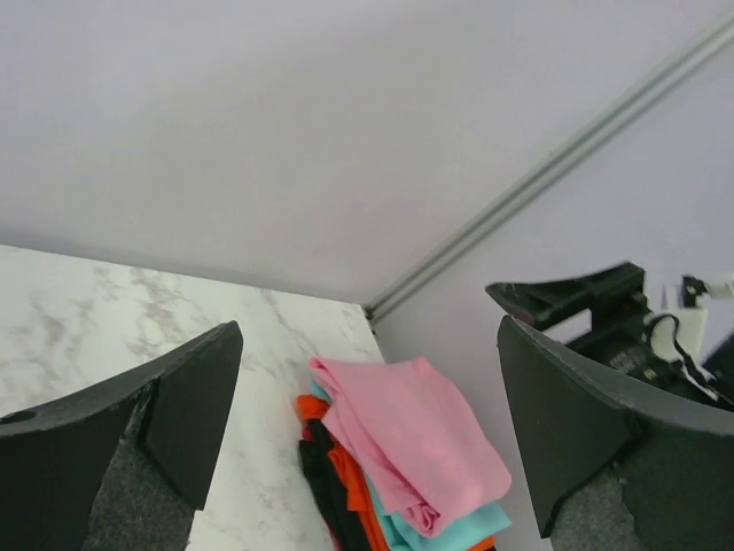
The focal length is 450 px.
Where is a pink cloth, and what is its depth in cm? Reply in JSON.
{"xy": [401, 418], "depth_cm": 49.7}
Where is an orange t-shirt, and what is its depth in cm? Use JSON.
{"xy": [312, 408], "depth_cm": 49.7}
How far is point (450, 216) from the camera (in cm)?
65.6
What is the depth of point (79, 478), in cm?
6.8
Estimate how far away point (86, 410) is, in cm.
7.8
